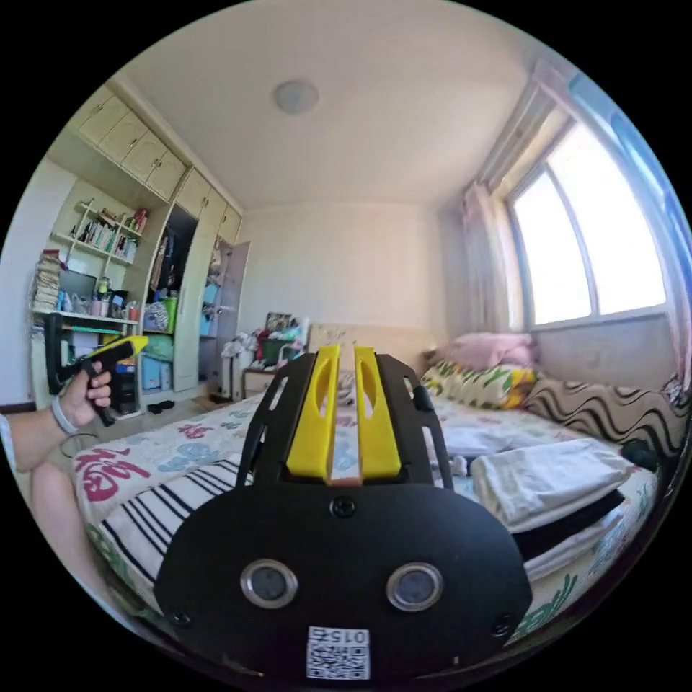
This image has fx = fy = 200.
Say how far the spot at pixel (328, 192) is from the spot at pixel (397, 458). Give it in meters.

3.18

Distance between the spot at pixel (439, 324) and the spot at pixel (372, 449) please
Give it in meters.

2.69

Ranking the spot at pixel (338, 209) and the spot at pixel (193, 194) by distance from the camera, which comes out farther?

spot at pixel (338, 209)

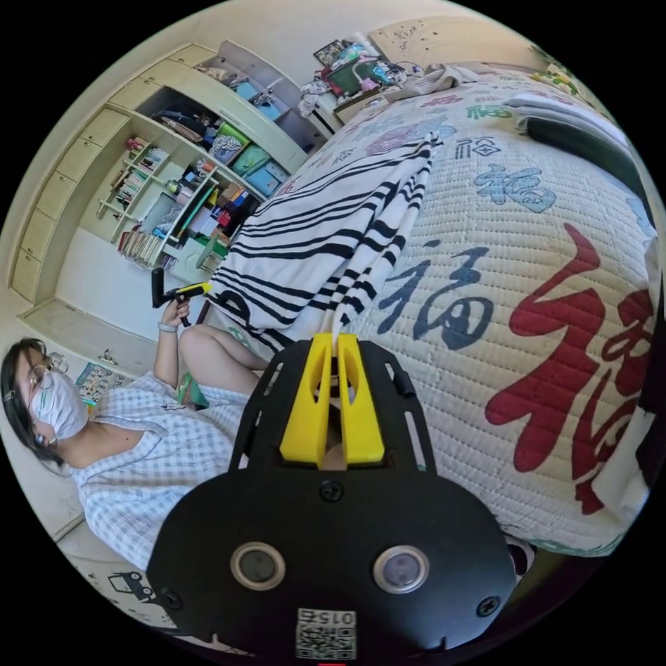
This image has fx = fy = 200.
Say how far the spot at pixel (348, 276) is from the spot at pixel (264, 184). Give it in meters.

2.60

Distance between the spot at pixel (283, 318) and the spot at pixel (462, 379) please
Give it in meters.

0.21

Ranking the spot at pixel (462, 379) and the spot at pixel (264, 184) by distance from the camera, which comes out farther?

spot at pixel (264, 184)

